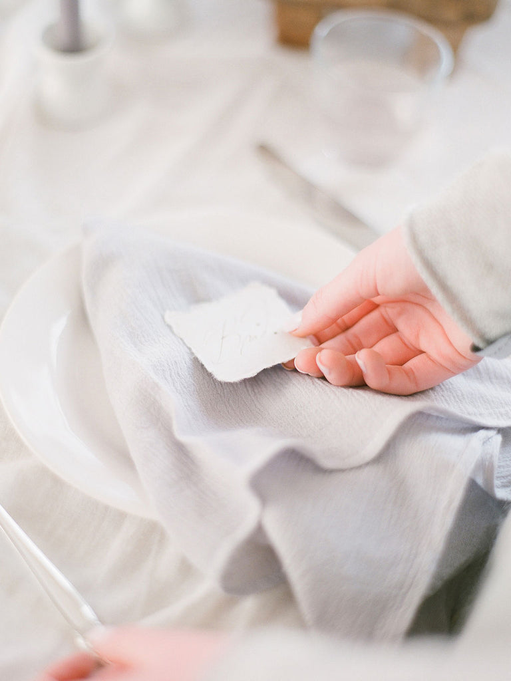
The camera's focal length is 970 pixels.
The white ceramic candle holder near <74, 78>, length end to end?
[A] 3.3 centimetres [B] 6.3 centimetres
B
Hey, how wide's the clear glass tumbler?
[A] 16.0 centimetres [B] 7.7 centimetres [C] 69.8 centimetres [D] 33.5 centimetres
B
Depth reading at the white ceramic candle holder near <74, 78>?
[A] 105.7 centimetres [B] 57.0 centimetres
B
